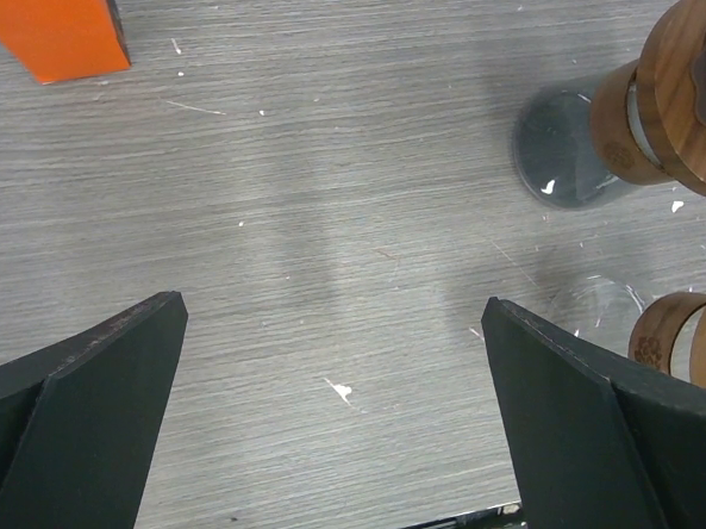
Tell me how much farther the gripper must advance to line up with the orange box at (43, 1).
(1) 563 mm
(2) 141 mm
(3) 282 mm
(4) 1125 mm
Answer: (2) 141 mm
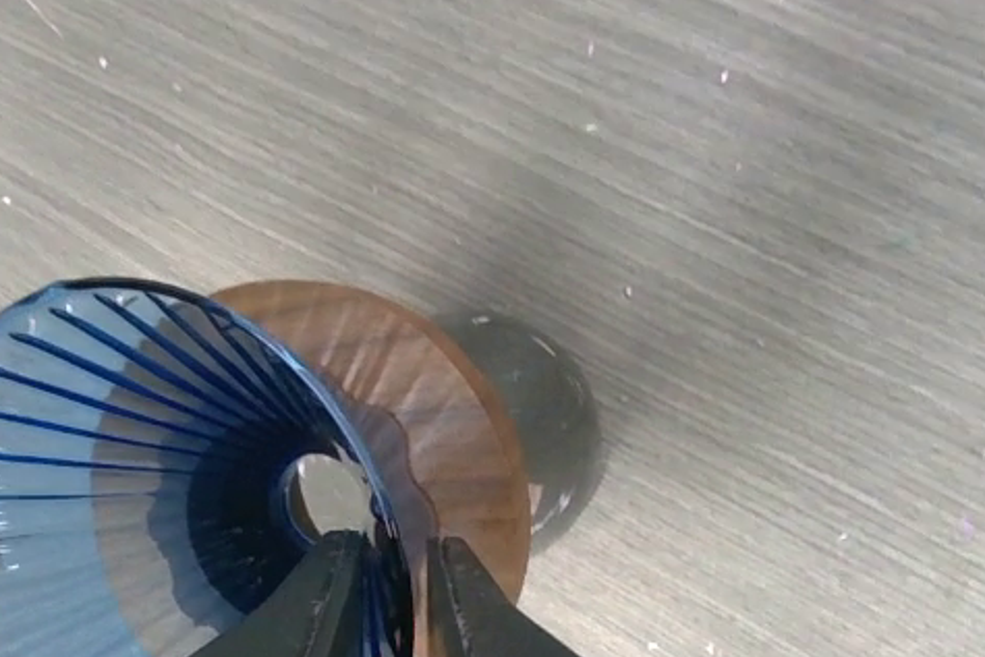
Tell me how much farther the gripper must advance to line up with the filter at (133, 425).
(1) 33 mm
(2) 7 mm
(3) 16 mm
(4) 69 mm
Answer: (1) 33 mm
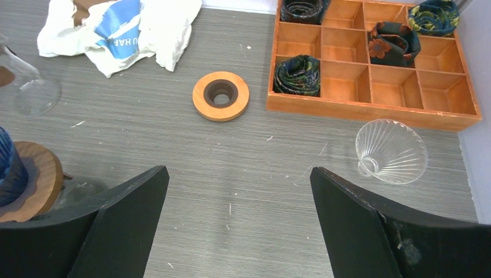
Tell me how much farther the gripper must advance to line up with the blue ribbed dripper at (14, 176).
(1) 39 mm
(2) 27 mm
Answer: (1) 39 mm
